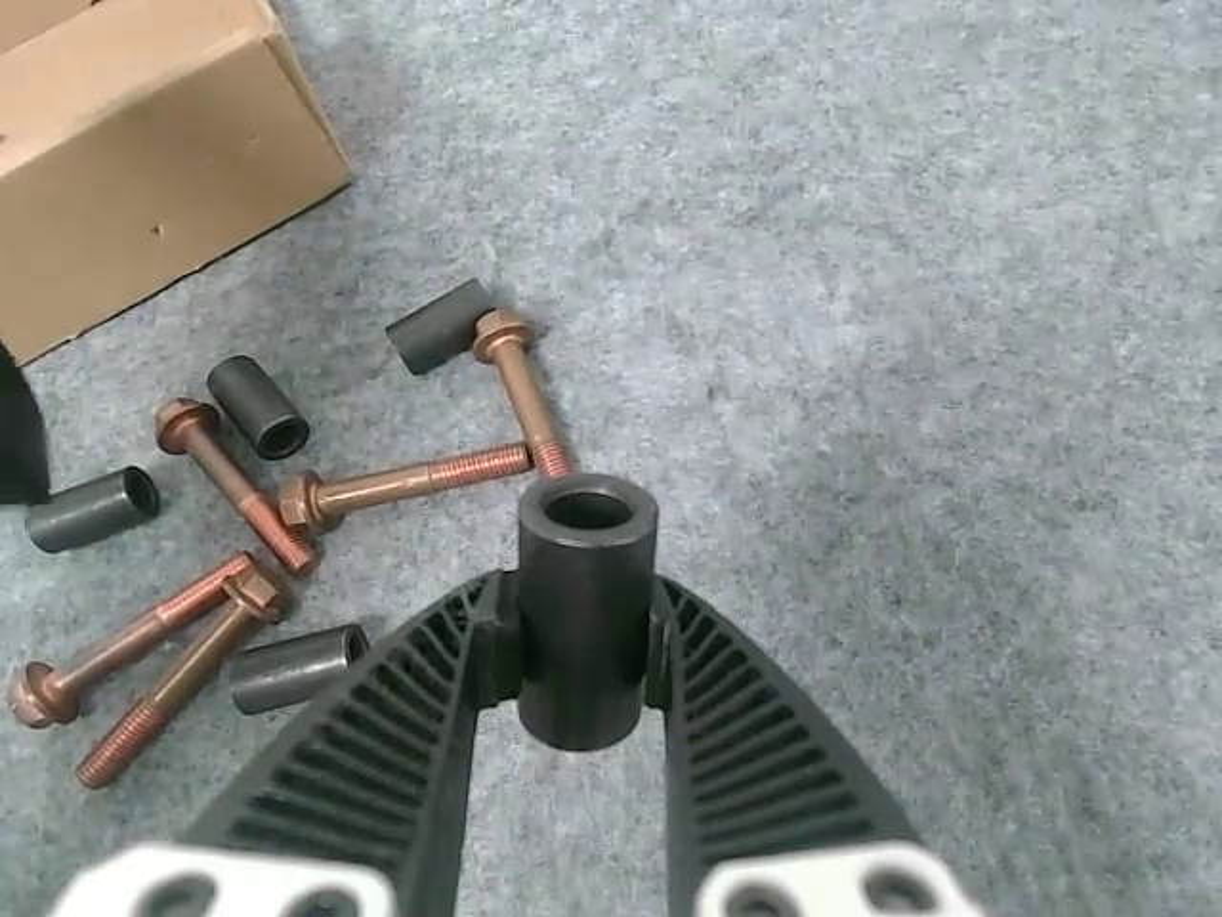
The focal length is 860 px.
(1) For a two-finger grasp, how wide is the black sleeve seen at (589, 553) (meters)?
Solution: 0.019
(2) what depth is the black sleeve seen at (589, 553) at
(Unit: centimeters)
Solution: 11.6
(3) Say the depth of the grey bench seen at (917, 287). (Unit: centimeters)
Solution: 27.2
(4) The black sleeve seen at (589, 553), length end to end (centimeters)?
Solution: 4.2
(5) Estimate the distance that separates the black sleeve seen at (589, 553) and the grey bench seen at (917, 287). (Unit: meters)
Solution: 0.195
